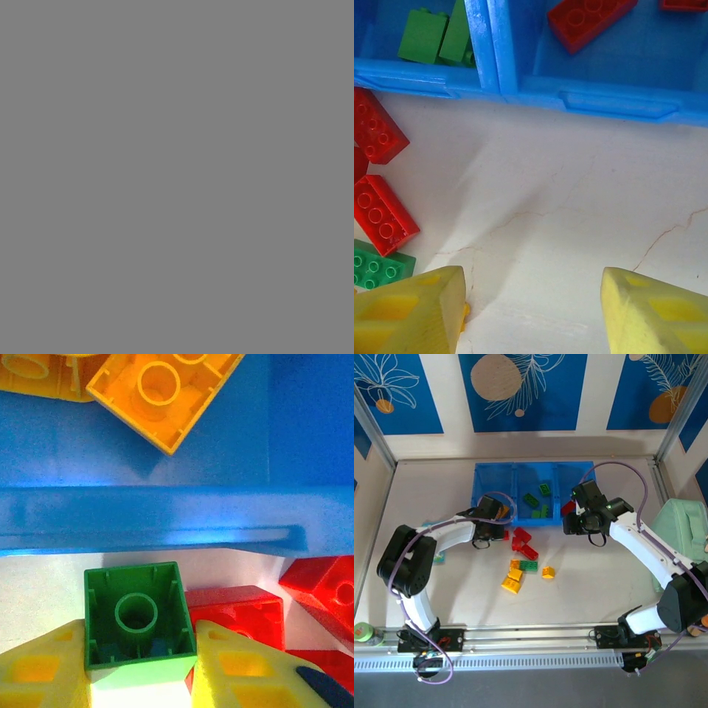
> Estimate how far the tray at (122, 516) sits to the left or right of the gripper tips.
Around 0.4 centimetres left.
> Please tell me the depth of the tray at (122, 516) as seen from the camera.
Roughly 5.6 centimetres.
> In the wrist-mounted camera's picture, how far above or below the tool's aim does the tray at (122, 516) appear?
Looks like 5.0 centimetres up.
